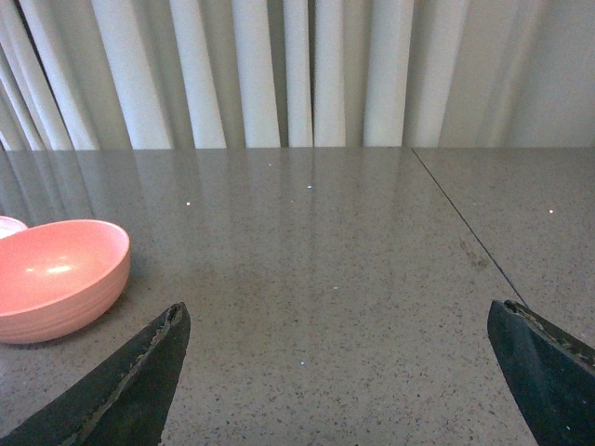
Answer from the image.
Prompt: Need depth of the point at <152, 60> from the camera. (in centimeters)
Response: That's 66.0 centimeters.

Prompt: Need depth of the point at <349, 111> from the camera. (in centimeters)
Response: That's 70.9 centimeters.

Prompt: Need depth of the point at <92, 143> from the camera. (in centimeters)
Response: That's 73.1 centimeters.

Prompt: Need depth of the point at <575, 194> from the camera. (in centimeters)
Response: That's 52.4 centimeters.

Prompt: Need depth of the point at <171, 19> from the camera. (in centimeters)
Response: That's 63.1 centimeters.

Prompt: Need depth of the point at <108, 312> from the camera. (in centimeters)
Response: That's 33.1 centimeters.

